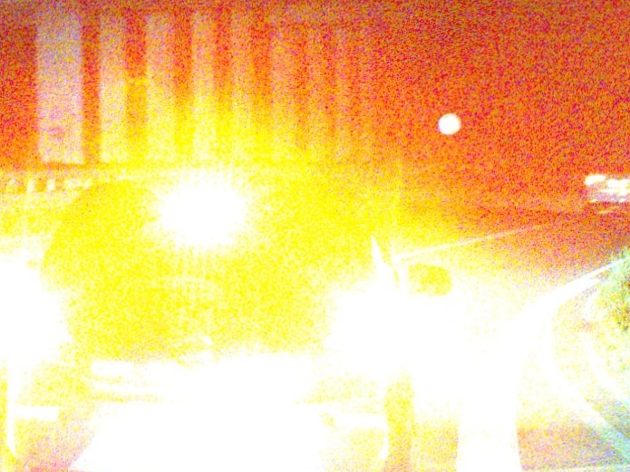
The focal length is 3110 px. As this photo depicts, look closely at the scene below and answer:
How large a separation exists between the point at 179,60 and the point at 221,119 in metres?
5.05

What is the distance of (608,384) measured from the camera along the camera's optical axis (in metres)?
23.8

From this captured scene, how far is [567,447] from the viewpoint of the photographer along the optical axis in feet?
60.5

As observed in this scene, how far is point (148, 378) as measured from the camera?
1078 centimetres

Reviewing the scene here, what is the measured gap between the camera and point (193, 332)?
35.7ft

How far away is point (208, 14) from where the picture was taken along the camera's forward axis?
7903cm

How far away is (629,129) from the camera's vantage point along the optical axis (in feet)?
205

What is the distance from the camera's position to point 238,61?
7911 centimetres

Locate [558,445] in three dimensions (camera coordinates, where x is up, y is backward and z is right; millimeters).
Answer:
(-1225, -18448, 1430)

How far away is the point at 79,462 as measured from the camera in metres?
10.7

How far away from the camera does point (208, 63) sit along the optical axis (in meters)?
78.9

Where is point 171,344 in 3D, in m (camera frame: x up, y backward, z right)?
(-0.38, -10.87, -0.50)

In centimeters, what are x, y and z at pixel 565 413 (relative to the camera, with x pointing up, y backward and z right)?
(-117, -2079, 166)
